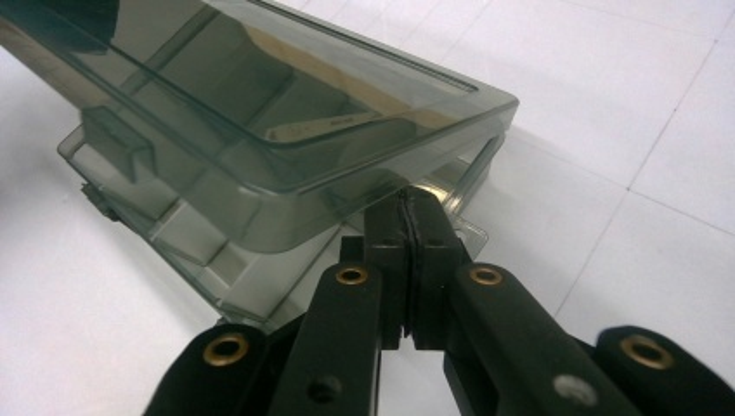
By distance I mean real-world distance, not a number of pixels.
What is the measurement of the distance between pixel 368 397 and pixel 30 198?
0.301 metres

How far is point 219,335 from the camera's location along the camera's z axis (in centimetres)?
6.0

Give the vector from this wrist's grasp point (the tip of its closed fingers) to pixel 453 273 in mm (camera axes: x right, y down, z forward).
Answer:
(9, 7, -34)

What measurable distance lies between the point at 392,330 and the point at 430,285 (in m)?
0.013

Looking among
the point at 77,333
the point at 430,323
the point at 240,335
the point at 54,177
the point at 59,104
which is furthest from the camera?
the point at 59,104

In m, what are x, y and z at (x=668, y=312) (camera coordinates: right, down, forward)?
(0.122, 0.042, 0.151)

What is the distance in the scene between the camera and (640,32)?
0.209 metres

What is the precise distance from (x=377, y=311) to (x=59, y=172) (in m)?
0.284

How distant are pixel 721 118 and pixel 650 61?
0.045 metres

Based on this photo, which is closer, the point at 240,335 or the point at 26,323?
the point at 240,335

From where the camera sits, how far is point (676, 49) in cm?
20.0

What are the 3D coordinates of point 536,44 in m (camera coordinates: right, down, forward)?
(0.100, -0.096, 0.220)

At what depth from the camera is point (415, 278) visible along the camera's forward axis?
0.083 meters

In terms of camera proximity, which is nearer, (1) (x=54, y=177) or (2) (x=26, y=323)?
(2) (x=26, y=323)

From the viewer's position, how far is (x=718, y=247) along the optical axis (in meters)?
0.157

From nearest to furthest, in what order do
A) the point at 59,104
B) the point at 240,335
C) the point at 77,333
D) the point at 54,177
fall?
the point at 240,335, the point at 77,333, the point at 54,177, the point at 59,104

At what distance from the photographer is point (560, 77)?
0.207 m

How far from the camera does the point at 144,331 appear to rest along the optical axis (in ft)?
0.630

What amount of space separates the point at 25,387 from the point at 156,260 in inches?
3.41

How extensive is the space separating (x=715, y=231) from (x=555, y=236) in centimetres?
6.4

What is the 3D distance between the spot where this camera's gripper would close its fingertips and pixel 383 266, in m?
0.031

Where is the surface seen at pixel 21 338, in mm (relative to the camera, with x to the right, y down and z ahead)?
(-188, 71, 204)

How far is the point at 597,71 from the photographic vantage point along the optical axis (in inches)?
8.02

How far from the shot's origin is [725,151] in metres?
0.173

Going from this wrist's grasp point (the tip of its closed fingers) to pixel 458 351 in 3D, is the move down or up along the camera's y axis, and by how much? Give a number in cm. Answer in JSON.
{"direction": "down", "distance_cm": 2.1}

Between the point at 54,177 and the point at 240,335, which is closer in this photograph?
the point at 240,335

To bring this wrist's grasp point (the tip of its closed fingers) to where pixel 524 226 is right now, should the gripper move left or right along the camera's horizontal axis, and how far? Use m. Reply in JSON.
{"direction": "right", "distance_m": 0.065}
